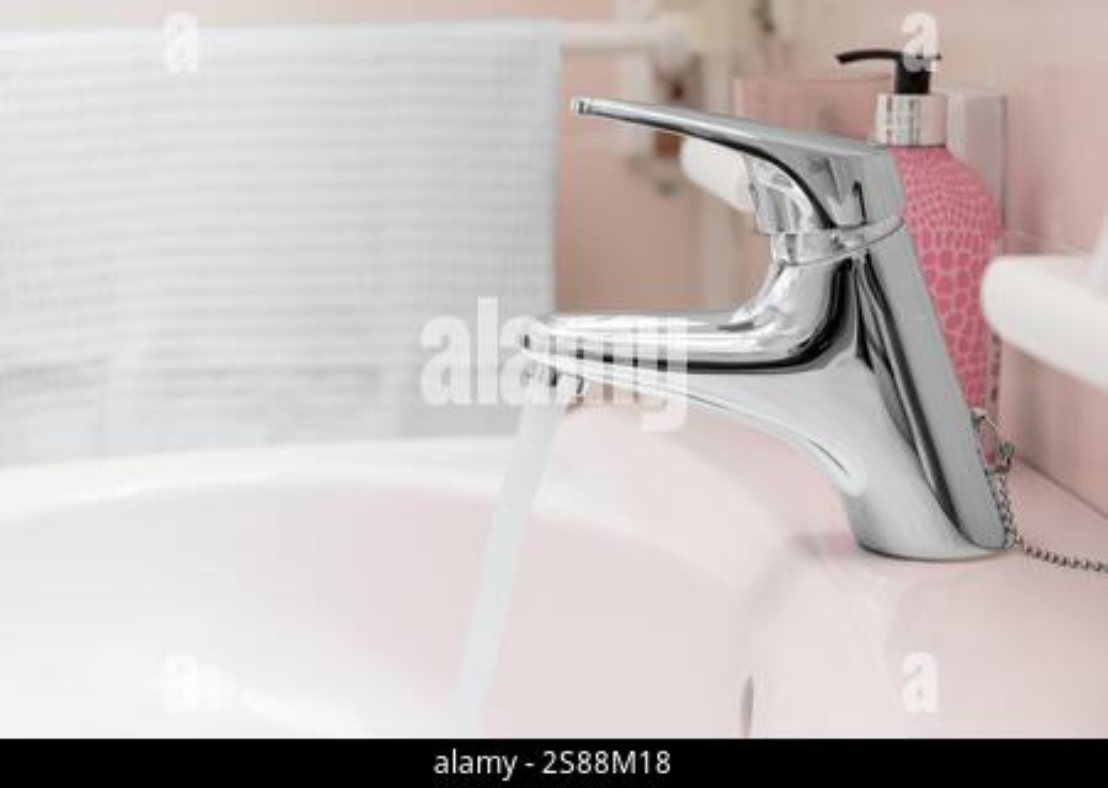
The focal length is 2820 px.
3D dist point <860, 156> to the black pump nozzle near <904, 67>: 0.108 m.
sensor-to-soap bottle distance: 1.099 m.
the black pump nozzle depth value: 1.090 m.
